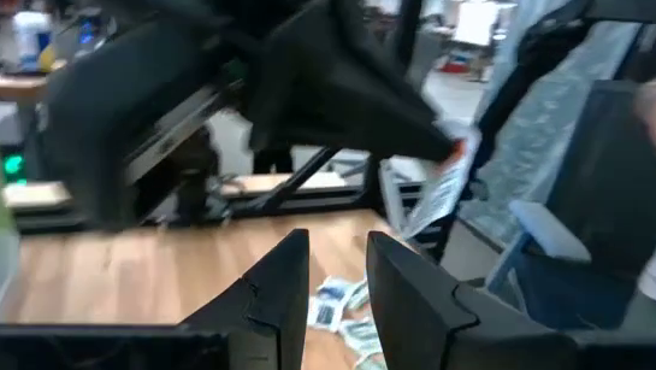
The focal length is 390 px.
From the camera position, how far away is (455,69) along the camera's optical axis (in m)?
5.01

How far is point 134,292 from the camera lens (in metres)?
0.51

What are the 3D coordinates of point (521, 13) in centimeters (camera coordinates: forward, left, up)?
(200.5, -97.5, 86.3)

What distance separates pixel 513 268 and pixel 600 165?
414mm

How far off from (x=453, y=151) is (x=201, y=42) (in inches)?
4.05

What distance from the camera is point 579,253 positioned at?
37.76 inches

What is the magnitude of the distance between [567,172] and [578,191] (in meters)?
0.07

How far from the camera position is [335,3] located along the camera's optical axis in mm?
154

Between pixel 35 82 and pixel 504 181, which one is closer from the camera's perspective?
pixel 35 82

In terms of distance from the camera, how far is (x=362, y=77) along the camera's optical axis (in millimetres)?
150

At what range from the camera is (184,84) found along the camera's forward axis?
0.11 meters

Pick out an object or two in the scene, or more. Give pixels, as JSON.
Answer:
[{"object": "held sachet", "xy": [436, 195]}]

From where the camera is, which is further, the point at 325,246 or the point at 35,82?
the point at 35,82

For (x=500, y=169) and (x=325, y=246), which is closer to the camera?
(x=325, y=246)

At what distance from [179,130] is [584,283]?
1405 mm

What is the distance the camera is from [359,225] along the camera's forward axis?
0.76 m

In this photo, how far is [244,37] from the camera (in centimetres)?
12.6

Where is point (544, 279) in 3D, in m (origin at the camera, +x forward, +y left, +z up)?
(1.220, -0.662, -0.288)
